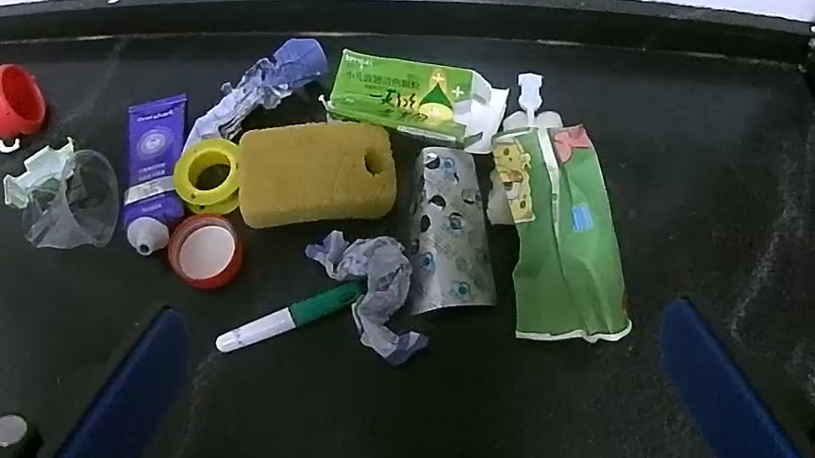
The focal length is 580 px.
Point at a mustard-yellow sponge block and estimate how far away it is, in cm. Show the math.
Location: (317, 176)
Edges: (241, 179), (394, 167)
Apparent size = sqrt((394 - 241)^2 + (179 - 167)^2) = 153 px
Actual size: about 10.4 cm
Distance from the camera = focal length * actual size / apparent size = 580 * 10.4 / 153 = 39.4 cm
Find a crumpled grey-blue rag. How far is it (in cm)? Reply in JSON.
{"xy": [381, 287], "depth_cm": 34.7}
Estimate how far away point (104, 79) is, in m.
0.475
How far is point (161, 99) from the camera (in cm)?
45.4
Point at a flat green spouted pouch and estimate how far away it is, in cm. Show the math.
Location: (564, 244)
Edges: (517, 237), (613, 225)
Apparent size = sqrt((613 - 517)^2 + (237 - 225)^2) = 97 px
Actual size: about 5.6 cm
Distance from the camera = focal length * actual size / apparent size = 580 * 5.6 / 97 = 33.5 cm
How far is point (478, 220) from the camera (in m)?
0.387
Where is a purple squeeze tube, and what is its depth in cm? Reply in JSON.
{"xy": [156, 170], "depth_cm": 40.4}
